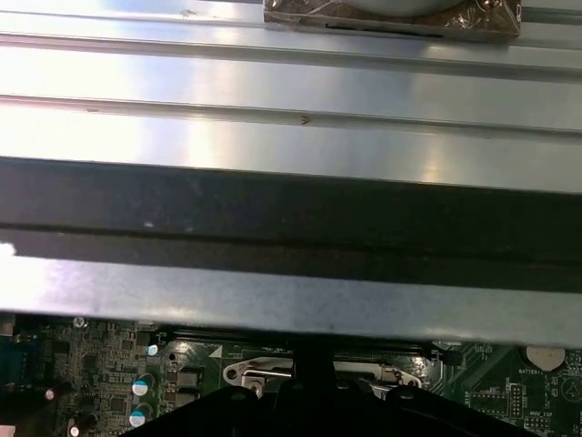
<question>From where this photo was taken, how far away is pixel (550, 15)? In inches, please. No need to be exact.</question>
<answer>Pixel (550, 15) sits about 9 inches away.</answer>
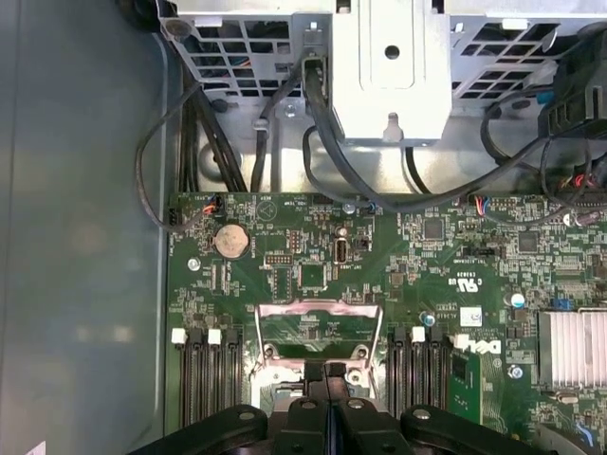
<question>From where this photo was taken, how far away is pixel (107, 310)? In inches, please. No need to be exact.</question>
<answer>Pixel (107, 310) sits about 6 inches away.</answer>
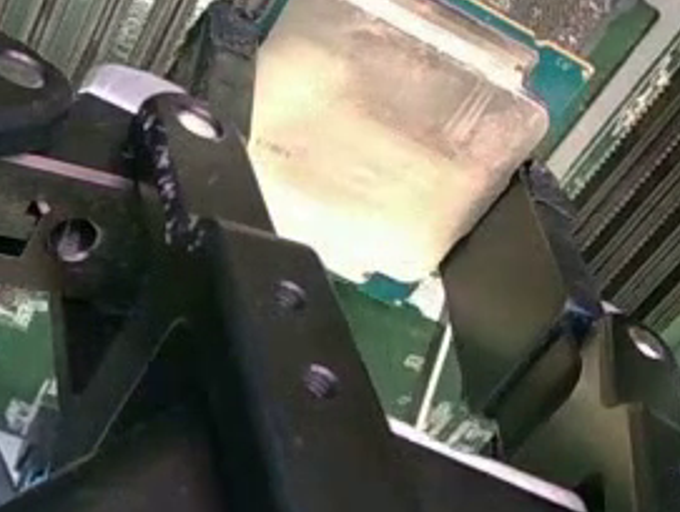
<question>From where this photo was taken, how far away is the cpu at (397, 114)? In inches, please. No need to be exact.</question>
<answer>The cpu at (397, 114) sits about 6 inches away.</answer>
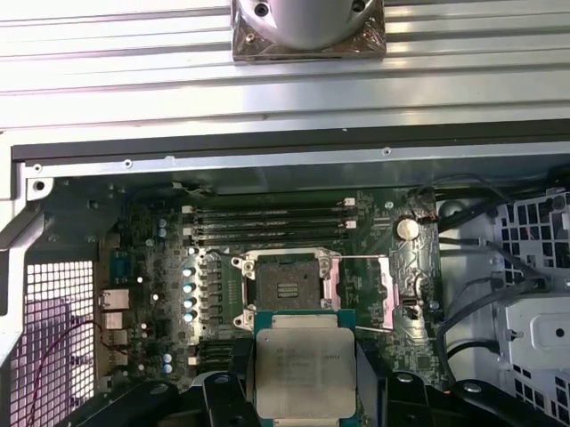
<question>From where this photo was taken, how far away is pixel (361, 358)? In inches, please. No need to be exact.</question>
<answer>Pixel (361, 358) sits about 6 inches away.</answer>
